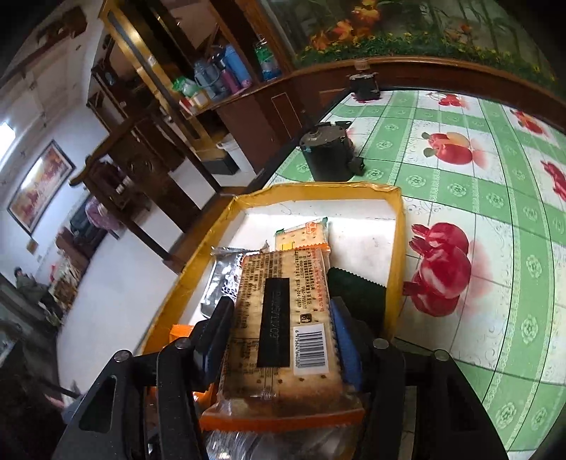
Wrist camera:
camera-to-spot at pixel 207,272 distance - 23.0 cm
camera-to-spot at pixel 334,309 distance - 10.6 cm
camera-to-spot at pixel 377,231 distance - 18.1 cm
